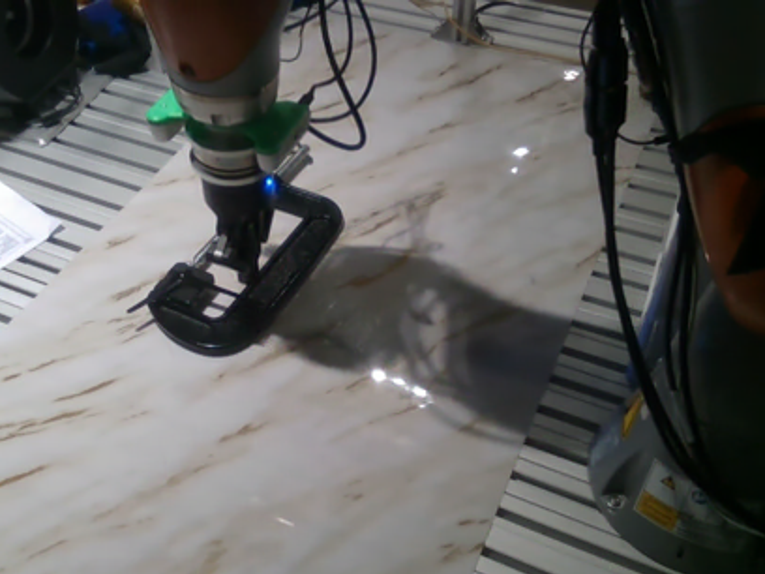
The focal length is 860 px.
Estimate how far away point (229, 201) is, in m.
0.874
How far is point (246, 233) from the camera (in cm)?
92.3
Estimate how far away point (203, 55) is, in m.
0.727
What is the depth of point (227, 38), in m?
0.714
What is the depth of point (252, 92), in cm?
77.4
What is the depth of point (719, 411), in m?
0.667
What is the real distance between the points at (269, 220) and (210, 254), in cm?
10.4
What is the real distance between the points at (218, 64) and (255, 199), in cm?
17.2
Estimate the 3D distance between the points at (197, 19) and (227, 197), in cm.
21.0
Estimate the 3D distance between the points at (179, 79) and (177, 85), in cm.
1.1
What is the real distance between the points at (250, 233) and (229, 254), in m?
0.038
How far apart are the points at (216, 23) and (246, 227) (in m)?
0.259
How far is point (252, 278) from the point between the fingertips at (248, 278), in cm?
2.0
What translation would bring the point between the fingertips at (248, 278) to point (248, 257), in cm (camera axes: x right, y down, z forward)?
0.5, -1.9, -5.0
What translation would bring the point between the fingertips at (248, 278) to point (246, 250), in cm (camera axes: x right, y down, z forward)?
0.4, -2.6, -6.4
